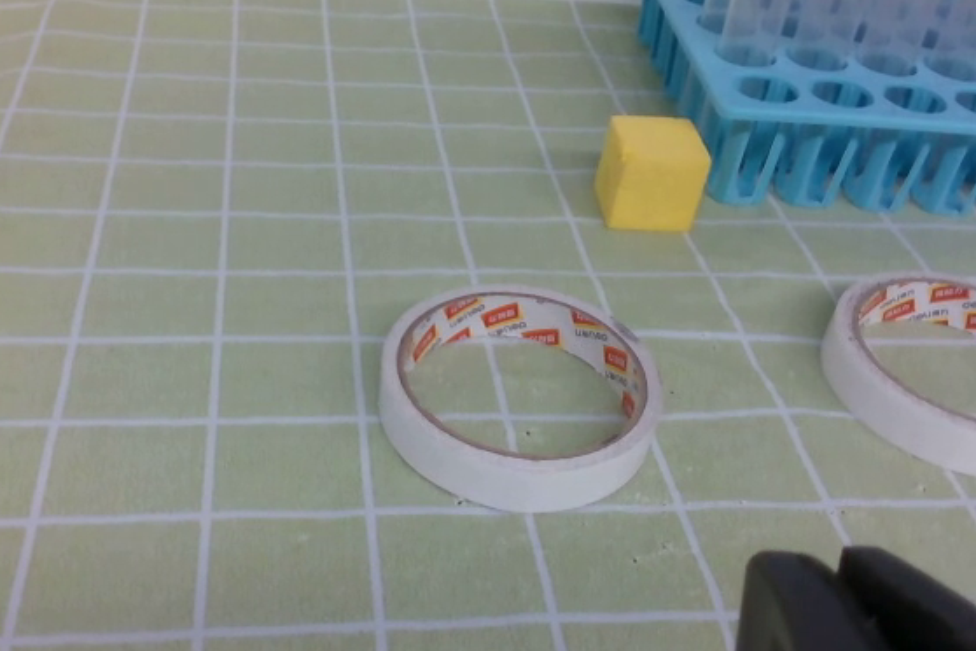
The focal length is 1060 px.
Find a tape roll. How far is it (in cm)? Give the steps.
Pixel: (501, 478)
Opposite edges: (382, 379), (657, 419)
Size in pixels = √((657 - 382)² + (419 - 379)²) = 278 px
Physical size ≈ 9.6 cm
Depth = focal length × physical size / size in pixels = 1060 × 9.6 / 278 = 36.6 cm
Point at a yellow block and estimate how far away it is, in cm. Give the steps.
Pixel: (653, 170)
Opposite edges: (650, 230), (656, 118)
Size in pixels = √((656 - 650)² + (230 - 118)²) = 112 px
Physical size ≈ 5.1 cm
Depth = focal length × physical size / size in pixels = 1060 × 5.1 / 112 = 48.3 cm
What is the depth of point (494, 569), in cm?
33.1
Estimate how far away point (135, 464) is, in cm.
35.0
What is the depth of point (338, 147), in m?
0.535
